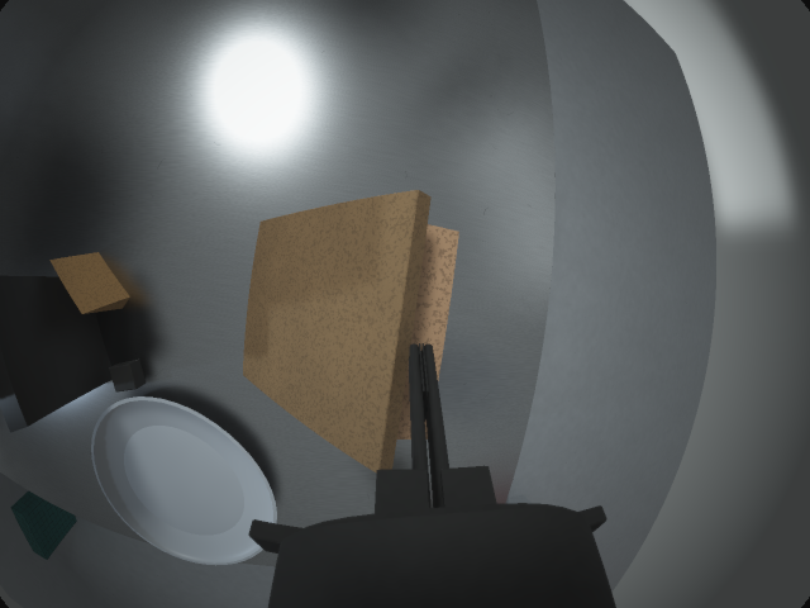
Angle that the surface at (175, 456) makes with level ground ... 0 deg
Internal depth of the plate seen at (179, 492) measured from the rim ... 1.9 cm
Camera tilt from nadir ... 17 deg
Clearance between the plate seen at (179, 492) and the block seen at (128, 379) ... 0.8 cm
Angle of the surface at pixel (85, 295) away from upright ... 13 deg
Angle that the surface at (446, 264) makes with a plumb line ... 90 deg
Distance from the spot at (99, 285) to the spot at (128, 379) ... 9.5 cm
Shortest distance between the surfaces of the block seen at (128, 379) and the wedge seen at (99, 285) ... 5.5 cm
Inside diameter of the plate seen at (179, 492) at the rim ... 22.9 cm
